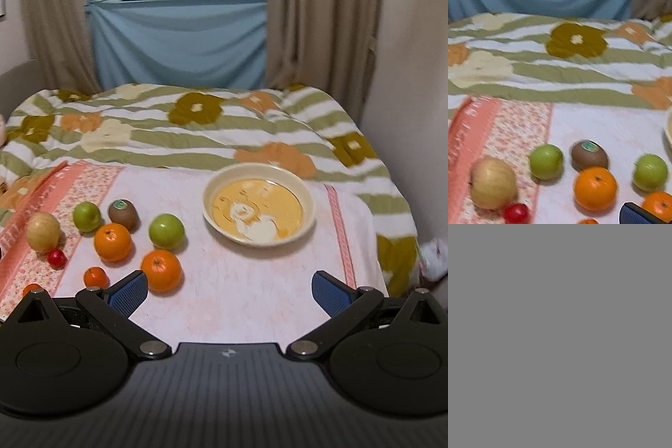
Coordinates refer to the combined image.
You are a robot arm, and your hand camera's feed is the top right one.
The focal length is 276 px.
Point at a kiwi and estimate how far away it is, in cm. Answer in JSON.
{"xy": [589, 154], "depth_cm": 40.6}
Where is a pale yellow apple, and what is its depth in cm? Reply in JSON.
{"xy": [493, 183], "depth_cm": 35.2}
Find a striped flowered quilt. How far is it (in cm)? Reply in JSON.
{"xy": [536, 61], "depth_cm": 103.3}
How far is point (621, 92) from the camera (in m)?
0.864
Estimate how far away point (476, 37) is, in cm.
123.5
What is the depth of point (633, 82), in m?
0.908
